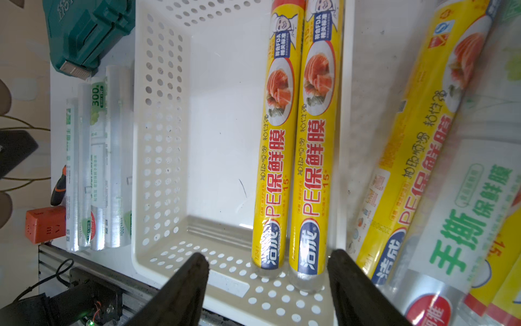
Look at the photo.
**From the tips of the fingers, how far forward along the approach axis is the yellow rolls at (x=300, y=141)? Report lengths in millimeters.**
116

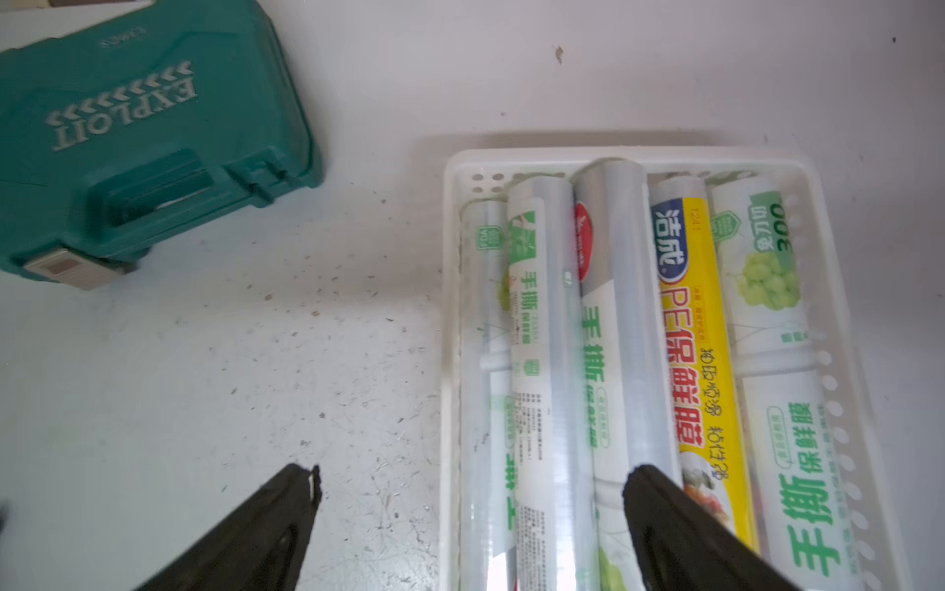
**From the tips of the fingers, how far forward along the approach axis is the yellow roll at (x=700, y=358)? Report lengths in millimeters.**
101

